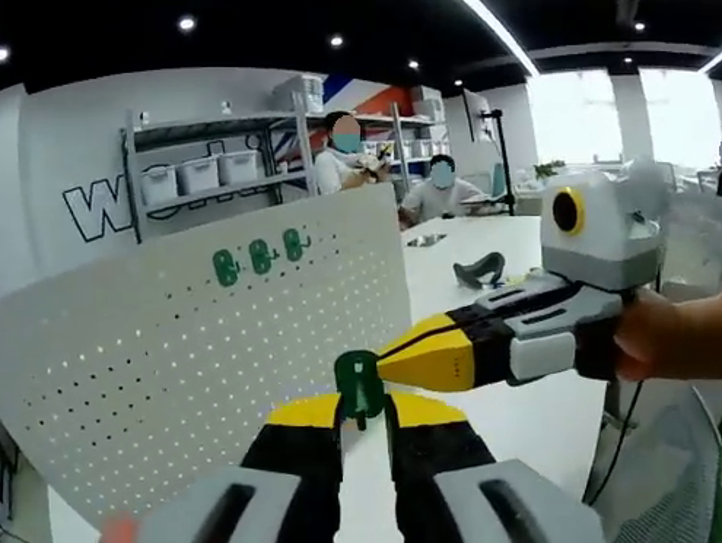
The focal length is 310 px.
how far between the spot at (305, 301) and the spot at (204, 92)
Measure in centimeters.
~292.8 centimeters
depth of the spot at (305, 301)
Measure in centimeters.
~44.2 centimeters
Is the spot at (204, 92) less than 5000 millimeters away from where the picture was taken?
yes
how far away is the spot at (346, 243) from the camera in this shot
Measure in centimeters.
~49.1 centimeters
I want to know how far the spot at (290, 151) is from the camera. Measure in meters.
~3.082 meters
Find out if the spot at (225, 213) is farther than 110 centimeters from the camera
yes
